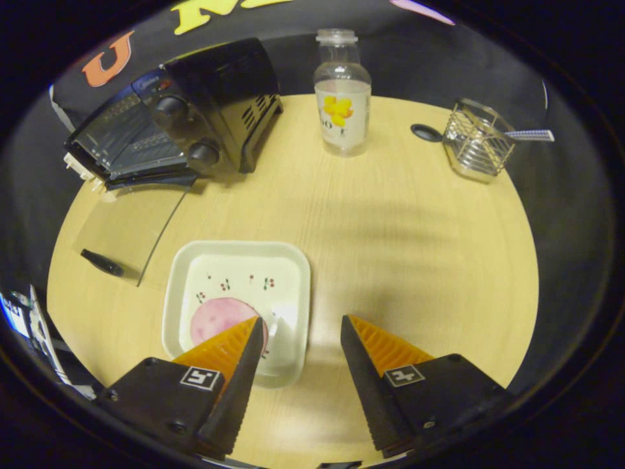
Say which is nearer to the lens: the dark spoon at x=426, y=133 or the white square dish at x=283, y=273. the white square dish
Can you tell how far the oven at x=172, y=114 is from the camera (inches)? 4.9 in
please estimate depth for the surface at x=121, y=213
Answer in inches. 10.9 in
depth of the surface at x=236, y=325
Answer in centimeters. 12.5 cm
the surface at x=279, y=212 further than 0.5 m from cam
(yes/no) no
